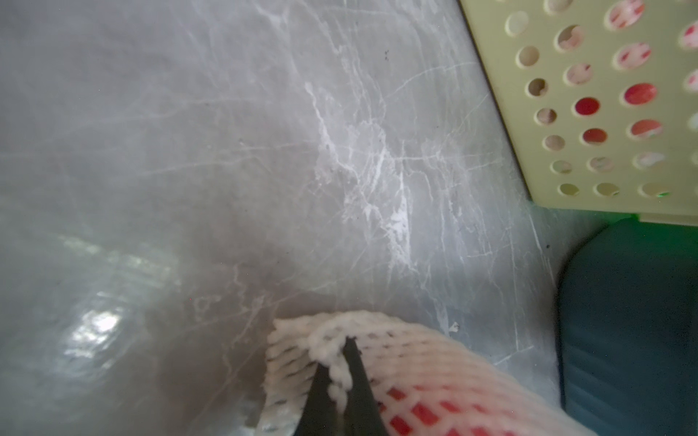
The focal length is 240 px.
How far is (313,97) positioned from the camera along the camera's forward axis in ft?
0.30

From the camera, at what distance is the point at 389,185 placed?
11.0cm

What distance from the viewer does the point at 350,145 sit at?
10.1 cm

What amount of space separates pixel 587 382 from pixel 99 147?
301 millimetres

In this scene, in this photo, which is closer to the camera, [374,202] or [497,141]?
[374,202]

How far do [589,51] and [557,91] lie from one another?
0.02 metres

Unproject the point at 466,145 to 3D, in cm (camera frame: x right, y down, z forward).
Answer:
(6.8, -3.5, 13.2)

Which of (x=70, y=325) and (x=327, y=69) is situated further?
(x=327, y=69)

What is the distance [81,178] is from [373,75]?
0.10m

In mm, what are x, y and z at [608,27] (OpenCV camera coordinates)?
(98, -64, 90)

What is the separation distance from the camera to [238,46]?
0.08 m

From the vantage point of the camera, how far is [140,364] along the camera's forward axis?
73 millimetres

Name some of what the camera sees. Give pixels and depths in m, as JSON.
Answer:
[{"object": "grey marble table", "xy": [264, 151], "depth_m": 0.085}]

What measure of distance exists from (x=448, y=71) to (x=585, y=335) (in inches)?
7.86

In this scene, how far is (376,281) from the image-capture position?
0.11 m

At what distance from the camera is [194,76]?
0.07 metres

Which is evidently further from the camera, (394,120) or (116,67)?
(394,120)

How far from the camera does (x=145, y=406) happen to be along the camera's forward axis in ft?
0.24
